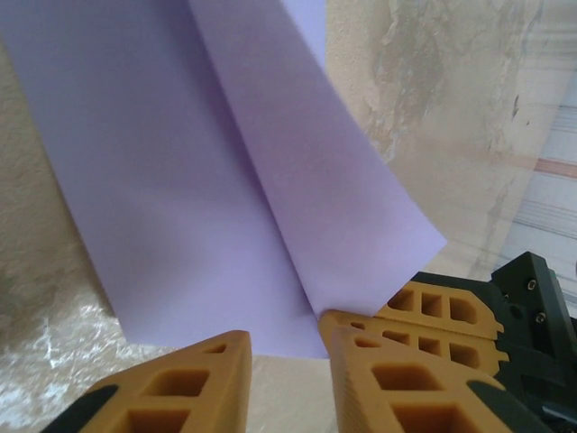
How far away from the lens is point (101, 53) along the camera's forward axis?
78 mm

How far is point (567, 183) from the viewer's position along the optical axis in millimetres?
631

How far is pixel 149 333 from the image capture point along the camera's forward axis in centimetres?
11.2

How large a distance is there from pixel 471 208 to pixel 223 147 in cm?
34.5

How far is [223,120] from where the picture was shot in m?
0.104

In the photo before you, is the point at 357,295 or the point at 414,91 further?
the point at 414,91

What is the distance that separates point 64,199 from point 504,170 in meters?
0.496

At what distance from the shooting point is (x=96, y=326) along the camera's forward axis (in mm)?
98

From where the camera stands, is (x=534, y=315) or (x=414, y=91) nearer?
(x=534, y=315)

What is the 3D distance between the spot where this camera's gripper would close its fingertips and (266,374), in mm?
92

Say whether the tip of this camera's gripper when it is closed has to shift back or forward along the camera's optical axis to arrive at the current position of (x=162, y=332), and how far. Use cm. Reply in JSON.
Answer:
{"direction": "forward", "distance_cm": 2.2}

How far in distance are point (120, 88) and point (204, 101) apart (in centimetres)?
2.3

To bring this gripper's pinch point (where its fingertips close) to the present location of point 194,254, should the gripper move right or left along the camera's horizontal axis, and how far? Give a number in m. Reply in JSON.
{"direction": "left", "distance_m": 0.030}

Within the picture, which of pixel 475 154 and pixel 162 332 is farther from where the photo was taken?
pixel 475 154

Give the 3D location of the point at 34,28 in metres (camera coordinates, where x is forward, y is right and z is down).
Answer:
(0.069, -0.049, -0.037)

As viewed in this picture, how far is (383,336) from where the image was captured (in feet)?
0.438

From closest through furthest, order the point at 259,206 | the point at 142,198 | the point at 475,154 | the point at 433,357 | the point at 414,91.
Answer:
the point at 433,357 < the point at 142,198 < the point at 259,206 < the point at 414,91 < the point at 475,154

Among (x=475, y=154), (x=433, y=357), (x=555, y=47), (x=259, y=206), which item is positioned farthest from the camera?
(x=555, y=47)

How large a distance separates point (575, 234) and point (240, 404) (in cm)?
75.2

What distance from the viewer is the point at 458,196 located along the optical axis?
32.5cm

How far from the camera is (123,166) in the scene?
0.089 meters

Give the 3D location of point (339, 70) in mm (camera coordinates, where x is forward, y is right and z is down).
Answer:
(141, 22, -58)

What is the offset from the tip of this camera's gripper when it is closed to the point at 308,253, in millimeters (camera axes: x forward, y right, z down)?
(32, 8, -20)

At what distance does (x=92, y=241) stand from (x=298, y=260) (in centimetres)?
6.8

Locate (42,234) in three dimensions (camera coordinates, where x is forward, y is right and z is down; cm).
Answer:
(8.1, -5.6, 0.5)

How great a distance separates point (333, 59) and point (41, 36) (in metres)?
0.098

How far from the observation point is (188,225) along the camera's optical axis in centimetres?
10.9
